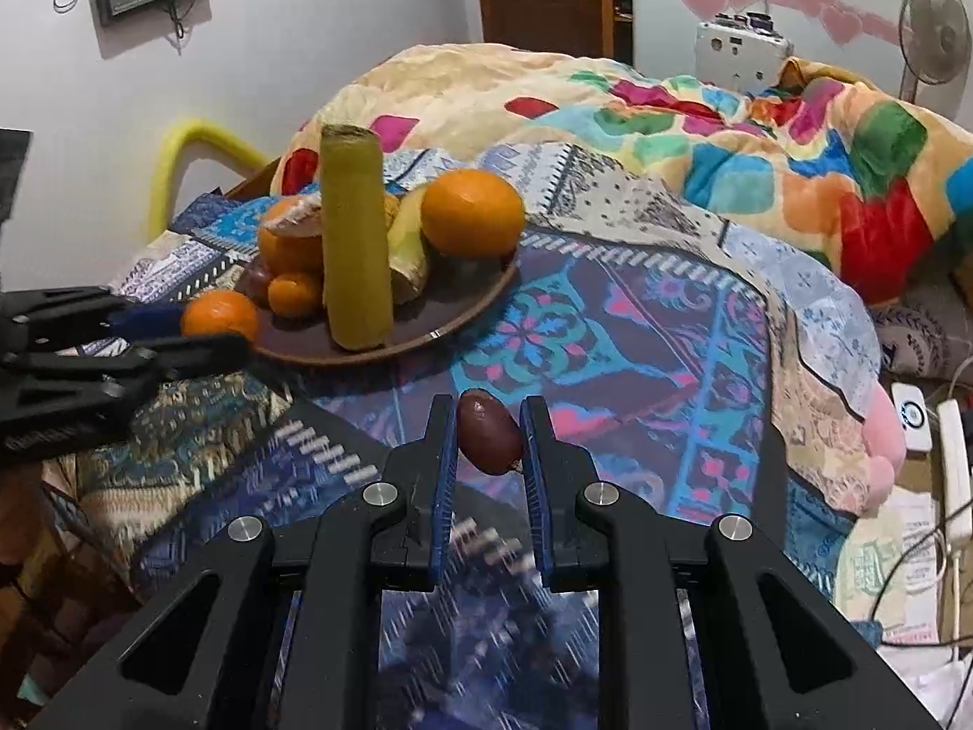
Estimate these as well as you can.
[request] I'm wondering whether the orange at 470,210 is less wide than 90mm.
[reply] yep
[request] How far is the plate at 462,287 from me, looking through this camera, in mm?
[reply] 262mm
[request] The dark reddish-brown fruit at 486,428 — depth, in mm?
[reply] 112mm
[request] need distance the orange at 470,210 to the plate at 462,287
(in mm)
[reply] 48mm
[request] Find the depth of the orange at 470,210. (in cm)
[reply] 23.9cm
